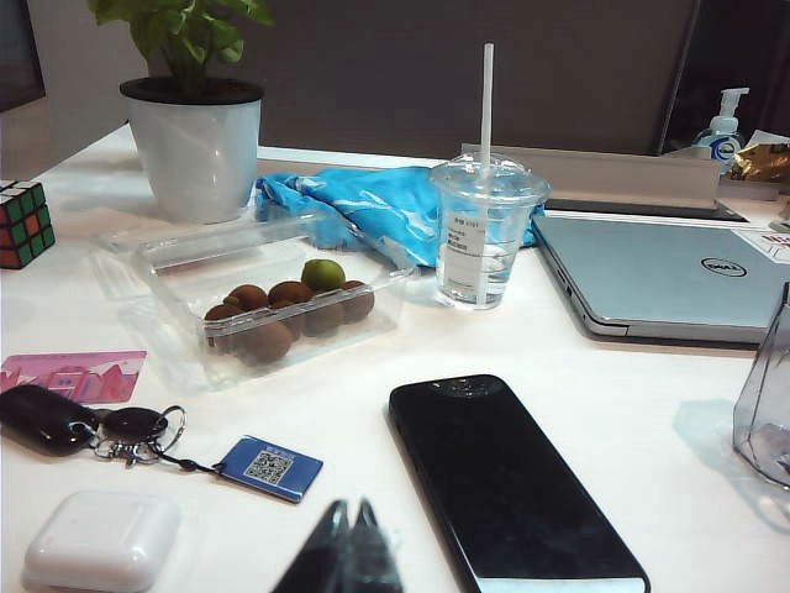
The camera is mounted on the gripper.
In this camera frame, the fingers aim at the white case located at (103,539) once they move down.
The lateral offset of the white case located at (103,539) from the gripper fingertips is 11.7 centimeters to the left.
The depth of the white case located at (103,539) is 23.3 centimeters.
